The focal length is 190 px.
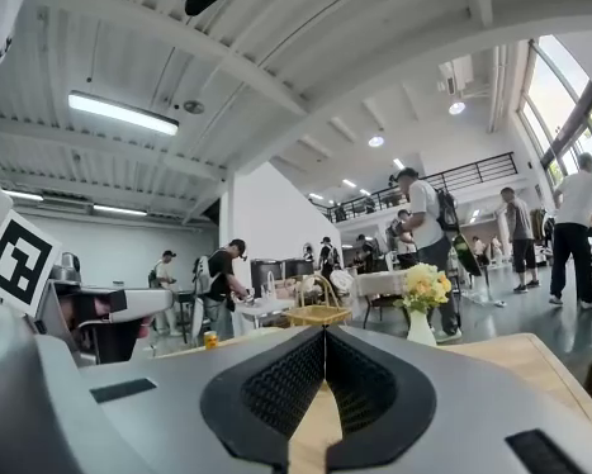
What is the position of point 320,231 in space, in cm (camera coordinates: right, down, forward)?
(62.3, -14.8, 497.1)

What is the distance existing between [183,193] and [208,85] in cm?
278.1

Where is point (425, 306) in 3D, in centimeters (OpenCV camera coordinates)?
(35.5, 20.0, 44.4)

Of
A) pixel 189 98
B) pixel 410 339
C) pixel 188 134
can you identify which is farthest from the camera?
pixel 188 134

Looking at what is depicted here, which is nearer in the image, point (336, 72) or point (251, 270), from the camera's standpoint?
point (336, 72)

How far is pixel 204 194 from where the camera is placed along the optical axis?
3.580 metres

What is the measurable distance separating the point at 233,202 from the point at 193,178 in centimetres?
132.9

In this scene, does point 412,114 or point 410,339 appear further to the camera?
point 412,114

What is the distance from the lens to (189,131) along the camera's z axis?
2.109m

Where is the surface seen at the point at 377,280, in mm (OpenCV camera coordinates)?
(822, 459, 1821)

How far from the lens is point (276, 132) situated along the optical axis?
6.828 feet

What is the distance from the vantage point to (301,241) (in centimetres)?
431.9

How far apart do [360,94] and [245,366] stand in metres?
2.015

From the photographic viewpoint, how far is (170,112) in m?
1.750

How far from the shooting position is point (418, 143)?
5.123m

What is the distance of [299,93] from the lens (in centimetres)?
170.2

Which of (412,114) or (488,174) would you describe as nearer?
(488,174)

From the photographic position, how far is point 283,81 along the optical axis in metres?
1.561

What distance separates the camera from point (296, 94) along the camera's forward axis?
5.509 feet

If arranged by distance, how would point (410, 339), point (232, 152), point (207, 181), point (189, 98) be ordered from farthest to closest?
point (207, 181) > point (232, 152) > point (189, 98) > point (410, 339)

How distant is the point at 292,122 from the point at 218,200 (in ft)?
8.572

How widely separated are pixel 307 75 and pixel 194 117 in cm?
133.7

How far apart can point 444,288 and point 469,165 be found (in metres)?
6.401
